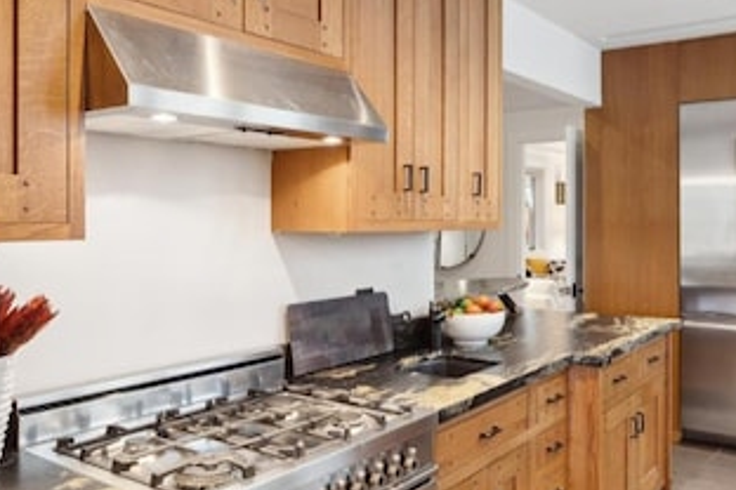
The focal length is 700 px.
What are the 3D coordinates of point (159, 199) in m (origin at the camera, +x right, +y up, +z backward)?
(-0.58, 0.13, -2.09)

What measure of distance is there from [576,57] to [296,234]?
2.68 meters

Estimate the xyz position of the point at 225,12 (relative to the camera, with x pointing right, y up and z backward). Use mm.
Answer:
(-352, 593, -1832)

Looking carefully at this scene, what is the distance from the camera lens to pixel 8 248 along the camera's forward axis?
1779mm

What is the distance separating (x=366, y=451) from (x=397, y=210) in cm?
91

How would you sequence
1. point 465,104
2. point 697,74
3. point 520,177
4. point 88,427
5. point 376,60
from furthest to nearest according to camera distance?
point 520,177
point 697,74
point 465,104
point 376,60
point 88,427

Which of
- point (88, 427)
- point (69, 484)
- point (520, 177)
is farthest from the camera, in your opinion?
point (520, 177)

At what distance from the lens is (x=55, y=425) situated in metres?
1.79

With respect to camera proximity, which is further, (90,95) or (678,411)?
(678,411)

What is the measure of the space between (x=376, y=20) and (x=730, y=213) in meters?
2.85

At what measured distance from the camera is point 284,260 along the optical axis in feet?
8.07

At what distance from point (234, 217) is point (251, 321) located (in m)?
0.34

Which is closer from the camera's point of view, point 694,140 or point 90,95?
point 90,95

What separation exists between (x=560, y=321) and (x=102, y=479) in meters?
2.50

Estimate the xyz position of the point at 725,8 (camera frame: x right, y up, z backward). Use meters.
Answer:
(1.96, 1.30, -3.59)

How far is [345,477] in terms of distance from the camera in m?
1.67

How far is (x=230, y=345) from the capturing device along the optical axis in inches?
89.7

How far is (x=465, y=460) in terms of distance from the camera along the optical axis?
209 cm

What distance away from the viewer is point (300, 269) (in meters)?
2.52

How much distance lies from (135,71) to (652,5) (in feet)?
10.0

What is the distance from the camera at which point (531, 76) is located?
3.85 meters

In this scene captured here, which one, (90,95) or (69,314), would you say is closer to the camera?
(90,95)

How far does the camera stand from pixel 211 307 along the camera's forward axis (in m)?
2.23
